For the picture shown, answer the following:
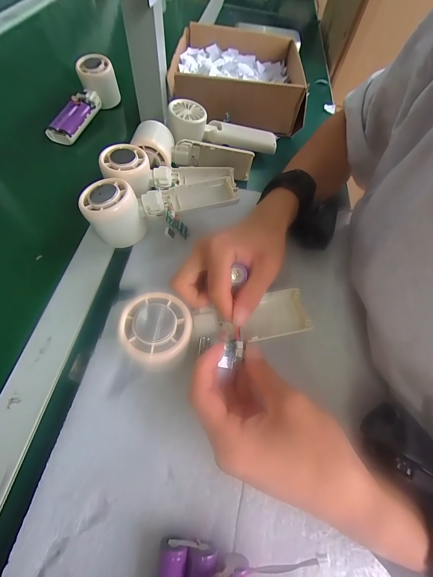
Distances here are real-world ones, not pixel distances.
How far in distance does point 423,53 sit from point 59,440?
0.432 metres

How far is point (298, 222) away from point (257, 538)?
27.5 centimetres

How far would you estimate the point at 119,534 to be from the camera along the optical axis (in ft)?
0.563

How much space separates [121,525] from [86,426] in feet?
0.234

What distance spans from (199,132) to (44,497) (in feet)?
1.393

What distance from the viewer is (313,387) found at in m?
0.236

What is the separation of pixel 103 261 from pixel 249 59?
1.612 feet

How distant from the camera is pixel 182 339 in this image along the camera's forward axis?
0.190m

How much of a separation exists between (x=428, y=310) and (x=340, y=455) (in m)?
0.118

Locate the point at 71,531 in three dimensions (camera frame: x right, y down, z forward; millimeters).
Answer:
(-97, 163, 170)

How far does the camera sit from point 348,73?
1.984ft

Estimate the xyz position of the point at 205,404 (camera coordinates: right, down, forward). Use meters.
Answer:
(-0.007, 0.073, 0.159)

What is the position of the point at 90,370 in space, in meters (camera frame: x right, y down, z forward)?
(-0.111, 0.072, 0.221)

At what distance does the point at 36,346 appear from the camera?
23.6 centimetres

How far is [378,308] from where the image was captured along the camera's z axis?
217 millimetres

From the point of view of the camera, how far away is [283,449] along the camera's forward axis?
0.459ft

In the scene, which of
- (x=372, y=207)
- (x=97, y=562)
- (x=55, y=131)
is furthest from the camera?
(x=55, y=131)

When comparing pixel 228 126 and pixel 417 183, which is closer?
pixel 417 183

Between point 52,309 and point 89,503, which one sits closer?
point 89,503

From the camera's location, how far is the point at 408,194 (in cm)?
20.6

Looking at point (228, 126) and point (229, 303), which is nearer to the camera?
point (229, 303)

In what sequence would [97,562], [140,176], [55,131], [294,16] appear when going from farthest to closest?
[294,16] → [55,131] → [140,176] → [97,562]

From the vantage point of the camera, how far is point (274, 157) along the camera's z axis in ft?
1.323
